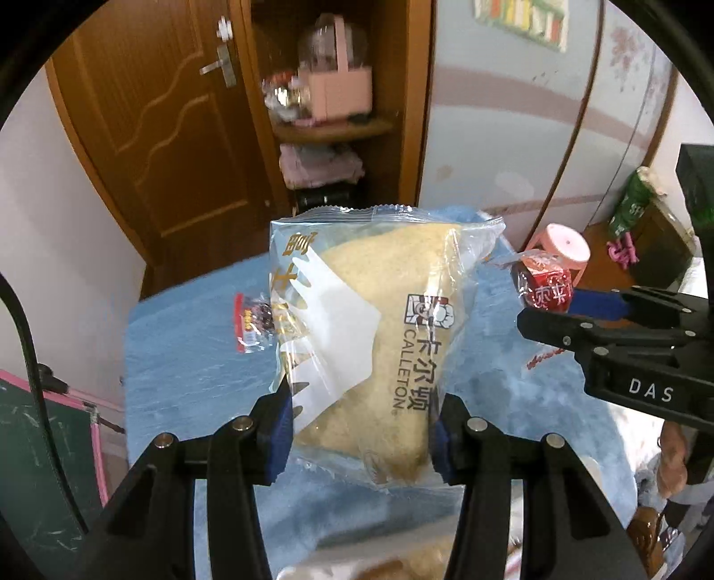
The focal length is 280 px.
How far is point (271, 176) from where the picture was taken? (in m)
1.18
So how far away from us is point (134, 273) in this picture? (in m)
1.12
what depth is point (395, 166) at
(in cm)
69
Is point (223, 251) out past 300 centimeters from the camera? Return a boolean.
false
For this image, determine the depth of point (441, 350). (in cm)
9
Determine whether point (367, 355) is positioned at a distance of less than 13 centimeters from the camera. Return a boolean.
true
